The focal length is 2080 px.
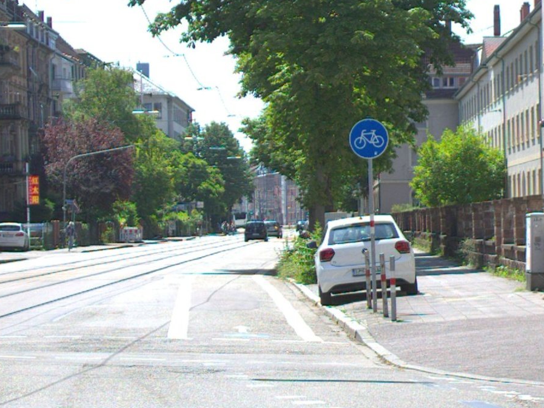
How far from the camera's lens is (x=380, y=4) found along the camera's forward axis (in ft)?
167

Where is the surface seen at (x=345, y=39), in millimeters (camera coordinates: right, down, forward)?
(1811, -4007, 51026)

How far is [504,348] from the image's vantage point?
76.8 ft

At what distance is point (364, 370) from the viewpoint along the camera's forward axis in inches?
845

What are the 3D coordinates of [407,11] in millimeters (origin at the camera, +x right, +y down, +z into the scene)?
(3355, -4730, 51473)

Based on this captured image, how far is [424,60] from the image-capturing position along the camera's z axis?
174 feet

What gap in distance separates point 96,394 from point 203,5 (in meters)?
47.3

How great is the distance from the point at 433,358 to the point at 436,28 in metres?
36.5

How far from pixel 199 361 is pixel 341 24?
99.8 feet

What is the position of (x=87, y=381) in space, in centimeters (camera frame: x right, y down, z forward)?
(-172, 164, 1939)

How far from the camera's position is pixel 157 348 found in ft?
79.3

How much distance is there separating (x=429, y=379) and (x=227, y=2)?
46.3 meters

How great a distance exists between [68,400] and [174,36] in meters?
49.3

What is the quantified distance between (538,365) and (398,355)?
299cm

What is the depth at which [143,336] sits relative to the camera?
1048 inches

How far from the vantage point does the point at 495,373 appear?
2086cm

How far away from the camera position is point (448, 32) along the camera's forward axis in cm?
5880

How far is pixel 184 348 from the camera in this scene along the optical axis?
79.4ft
